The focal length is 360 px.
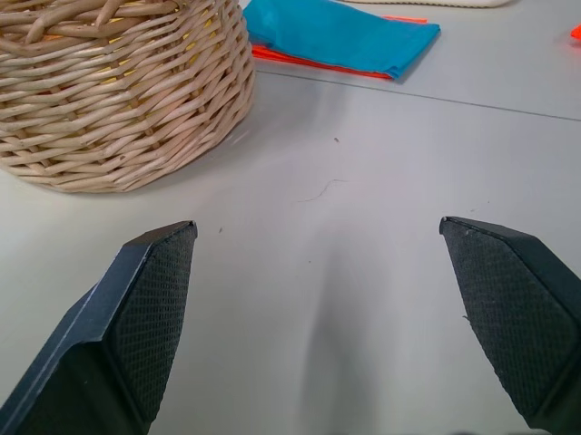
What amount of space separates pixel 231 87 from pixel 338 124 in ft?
0.25

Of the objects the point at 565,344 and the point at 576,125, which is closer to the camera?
the point at 565,344

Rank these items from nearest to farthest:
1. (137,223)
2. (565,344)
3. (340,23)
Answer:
(565,344) < (137,223) < (340,23)

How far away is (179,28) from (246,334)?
151mm

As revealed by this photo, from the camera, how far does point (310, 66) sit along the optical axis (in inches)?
12.31

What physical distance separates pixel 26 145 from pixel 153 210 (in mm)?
71

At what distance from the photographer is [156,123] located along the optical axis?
19.4 centimetres

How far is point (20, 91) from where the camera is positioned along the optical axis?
0.539 feet

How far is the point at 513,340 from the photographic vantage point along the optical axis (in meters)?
0.07

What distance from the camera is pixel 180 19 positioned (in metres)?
0.17

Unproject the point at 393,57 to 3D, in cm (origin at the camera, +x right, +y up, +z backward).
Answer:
(9.0, 13.3, -29.7)

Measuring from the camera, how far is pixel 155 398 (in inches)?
2.79

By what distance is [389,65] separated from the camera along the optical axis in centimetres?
28.7

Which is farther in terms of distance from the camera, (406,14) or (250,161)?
(406,14)

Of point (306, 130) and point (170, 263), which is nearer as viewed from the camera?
point (170, 263)

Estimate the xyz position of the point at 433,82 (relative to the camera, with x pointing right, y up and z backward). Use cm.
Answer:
(11.7, 10.8, -28.2)

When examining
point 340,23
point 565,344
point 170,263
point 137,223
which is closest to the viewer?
point 565,344

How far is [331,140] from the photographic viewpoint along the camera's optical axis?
23.8 cm

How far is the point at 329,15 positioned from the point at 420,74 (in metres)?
0.11

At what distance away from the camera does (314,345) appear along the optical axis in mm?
143

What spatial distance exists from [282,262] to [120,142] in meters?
0.10

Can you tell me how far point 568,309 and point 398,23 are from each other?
0.34 meters

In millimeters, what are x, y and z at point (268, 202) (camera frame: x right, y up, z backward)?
(-10, 8, -202)
